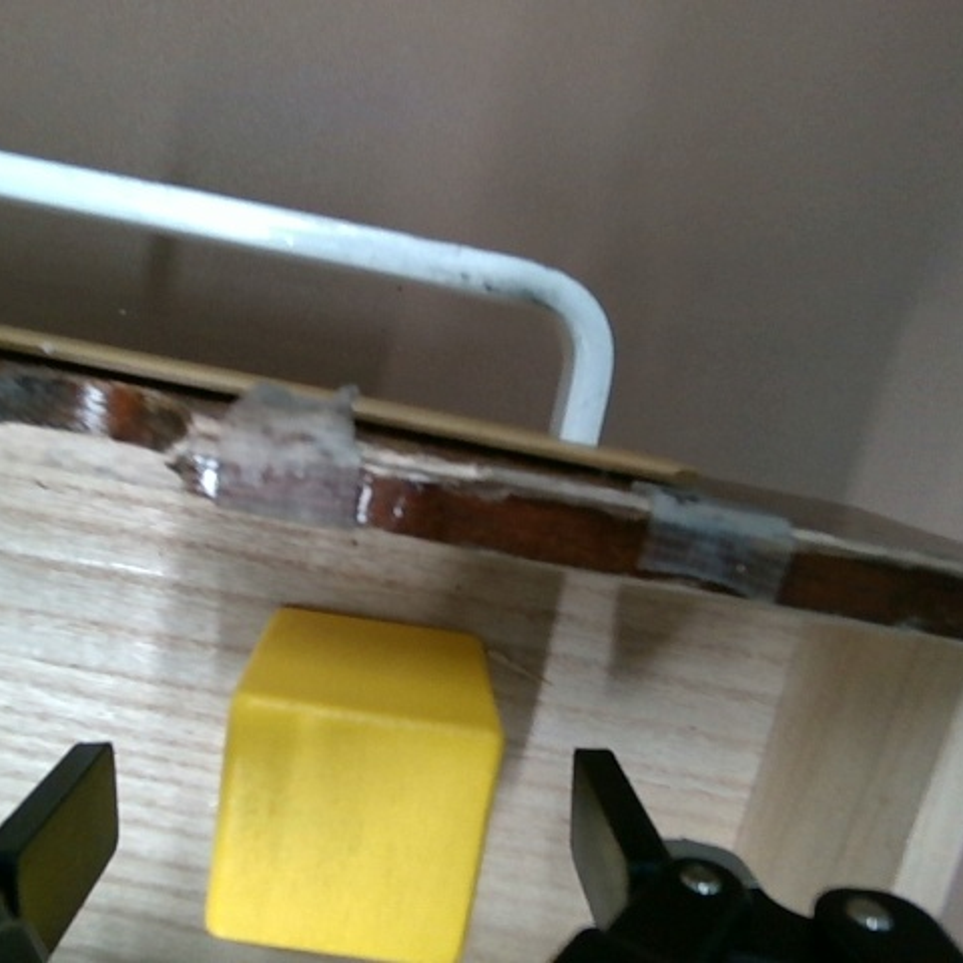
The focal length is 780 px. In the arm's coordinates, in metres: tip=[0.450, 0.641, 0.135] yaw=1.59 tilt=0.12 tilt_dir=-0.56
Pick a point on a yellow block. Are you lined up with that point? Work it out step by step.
Yellow block: at (356, 783)
Going straight down, the gripper lands at: (351, 767)
Error right in the picture ≈ 0.004 m
Error up in the picture ≈ 0.013 m (as if seen from straight overhead; perspective puts the point's pixel below the landing spot)
Picture right, in the arm's axes = (cos(yaw), sin(yaw)) = (cos(1.59), sin(1.59)) = (-0.019, 1.000)
Picture up, in the arm's axes = (-sin(yaw), cos(yaw)) = (-1.000, -0.019)
Move = error right × picture right + error up × picture up = 0.004 × (-0.019, 1.000) + 0.013 × (-1.000, -0.019) = (-0.013, 0.004) m
New position = tip + move = (0.450, 0.641) + (-0.013, 0.004) = (0.437, 0.645) m
Distance to move = √((-0.013)² + 0.004²) = 0.014 m
Lined up (within 0.02 m)? 0.014 < 0.02, so yes
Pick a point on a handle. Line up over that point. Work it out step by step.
Handle: at (356, 241)
Going straight down, the gripper lands at: (351, 767)
Error right in the picture ≈ 0.004 m
Error up in the picture ≈ 0.106 m
Picture right, in the arm's axes = (cos(yaw), sin(yaw)) = (cos(1.59), sin(1.59)) = (-0.019, 1.000)
Picture up, in the arm's axes = (-sin(yaw), cos(yaw)) = (-1.000, -0.019)
Move = error right × picture right + error up × picture up = 0.004 × (-0.019, 1.000) + 0.106 × (-1.000, -0.019) = (-0.106, 0.002) m
New position = tip + move = (0.450, 0.641) + (-0.106, 0.002) = (0.344, 0.643) m
Distance to move = √((-0.106)² + 0.002²) = 0.106 m
Already lined up (within 0.02 m)? 0.106 ≥ 0.02, so no
